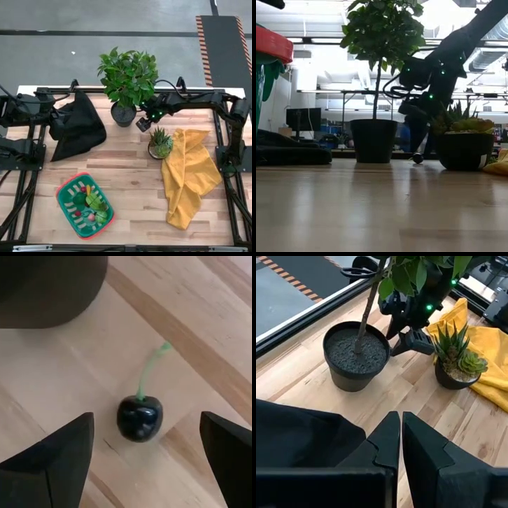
the small dark toy cherry located at column 139, row 418 separation from fingertips: 0.6 cm.
